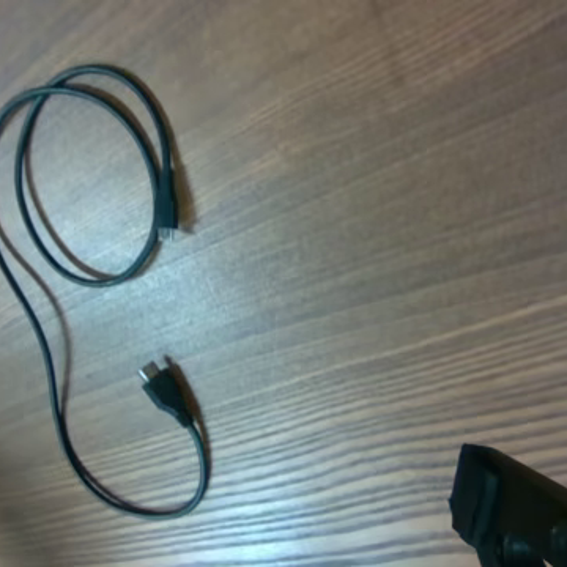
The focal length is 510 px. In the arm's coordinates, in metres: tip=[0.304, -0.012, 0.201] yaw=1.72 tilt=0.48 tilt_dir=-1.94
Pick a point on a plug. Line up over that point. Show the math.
Plug: at (164, 391)
Where the gripper would land: (380, 278)
Gap right in the image ≈ -0.139 m
Gap up in the image ≈ -0.091 m
Image right, in the arm's axes = (cos(yaw), sin(yaw)) = (cos(1.72), sin(1.72)) = (-0.149, 0.989)
Image up, in the arm's axes = (-sin(yaw), cos(yaw)) = (-0.989, -0.149)
Move = gap right × image right + gap up × image up = -0.139 × (-0.149, 0.989) + (-0.091) × (-0.989, -0.149) = (0.111, -0.124) m
New position = tip + move = (0.304, -0.012) + (0.111, -0.124) = (0.415, -0.136) m
Distance to move = √(0.111² + (-0.124)²) = 0.166 m
Lined up before the move (within 0.02 m)? 0.166 ≥ 0.02, so no
